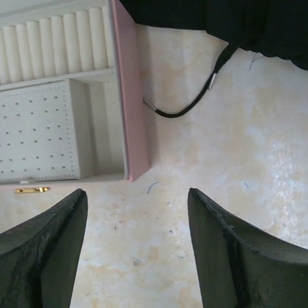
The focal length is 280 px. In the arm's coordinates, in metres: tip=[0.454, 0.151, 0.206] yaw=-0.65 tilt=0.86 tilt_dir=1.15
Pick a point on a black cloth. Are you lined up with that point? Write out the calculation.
Black cloth: pixel (290, 38)
Spot straight below the gripper: (178, 167)
Error right in the picture ≈ 0.101 m
Error up in the picture ≈ 0.117 m
Picture right, in the arm's axes = (cos(yaw), sin(yaw)) = (cos(-0.65), sin(-0.65)) = (0.796, -0.605)
Picture up, in the arm's axes = (-sin(yaw), cos(yaw)) = (0.605, 0.796)
Move = error right · picture right + error up · picture up = 0.101 · (0.796, -0.605) + 0.117 · (0.605, 0.796) = (0.151, 0.032) m
New position = tip + move = (0.454, 0.151) + (0.151, 0.032) = (0.605, 0.183) m
Distance to move = √(0.151² + 0.032²) = 0.154 m
Lined up (within 0.02 m)? 0.154 ≥ 0.02, so no
